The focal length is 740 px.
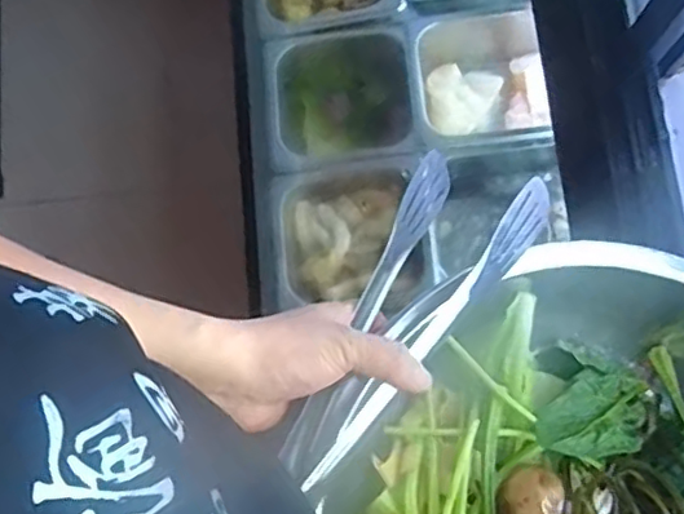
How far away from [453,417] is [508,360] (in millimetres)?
57

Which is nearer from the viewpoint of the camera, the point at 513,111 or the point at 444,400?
the point at 444,400

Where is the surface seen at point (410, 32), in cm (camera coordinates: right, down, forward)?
(8.0, -26.1, 85.8)

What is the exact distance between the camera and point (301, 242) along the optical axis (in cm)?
84.6

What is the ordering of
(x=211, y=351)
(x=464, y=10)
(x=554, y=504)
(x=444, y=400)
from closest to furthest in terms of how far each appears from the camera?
(x=211, y=351) < (x=554, y=504) < (x=444, y=400) < (x=464, y=10)

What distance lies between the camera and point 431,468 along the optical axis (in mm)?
483

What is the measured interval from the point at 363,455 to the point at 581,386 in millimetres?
156

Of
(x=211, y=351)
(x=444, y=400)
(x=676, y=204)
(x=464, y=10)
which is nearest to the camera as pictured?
(x=211, y=351)

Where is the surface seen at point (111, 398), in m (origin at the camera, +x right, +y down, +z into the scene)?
(-0.073, 0.045, 0.235)

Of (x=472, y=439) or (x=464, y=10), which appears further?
(x=464, y=10)

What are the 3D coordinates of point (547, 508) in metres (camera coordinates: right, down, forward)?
(0.128, 0.157, 0.463)

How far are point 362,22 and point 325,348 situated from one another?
22.53 inches

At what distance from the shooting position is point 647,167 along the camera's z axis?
0.610 m

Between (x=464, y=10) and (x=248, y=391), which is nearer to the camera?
(x=248, y=391)

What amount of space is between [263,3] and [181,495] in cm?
73.8

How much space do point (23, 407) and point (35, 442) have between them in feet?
0.037

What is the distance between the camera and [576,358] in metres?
0.516

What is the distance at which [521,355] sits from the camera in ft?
1.614

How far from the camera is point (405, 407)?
1.700 feet

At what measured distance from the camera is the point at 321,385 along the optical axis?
1.277ft

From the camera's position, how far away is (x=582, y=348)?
0.522 meters

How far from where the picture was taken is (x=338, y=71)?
2.953 ft

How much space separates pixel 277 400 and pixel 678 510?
0.294m
